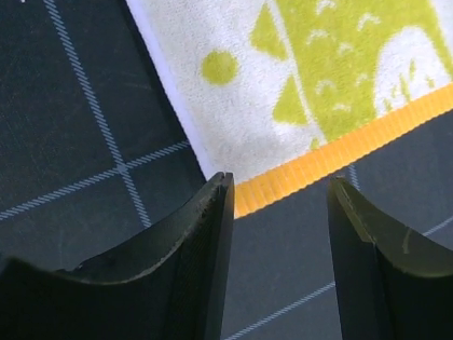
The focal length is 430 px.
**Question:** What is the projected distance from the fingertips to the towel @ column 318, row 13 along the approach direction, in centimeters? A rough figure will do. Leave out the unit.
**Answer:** 8

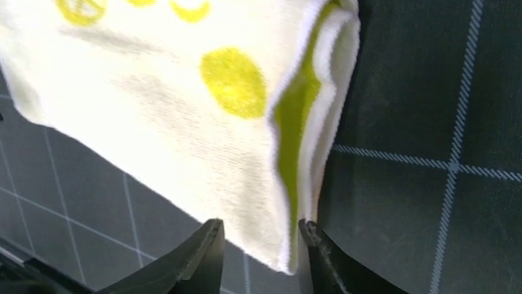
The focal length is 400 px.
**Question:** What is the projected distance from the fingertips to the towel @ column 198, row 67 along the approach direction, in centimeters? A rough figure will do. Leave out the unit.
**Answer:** 7

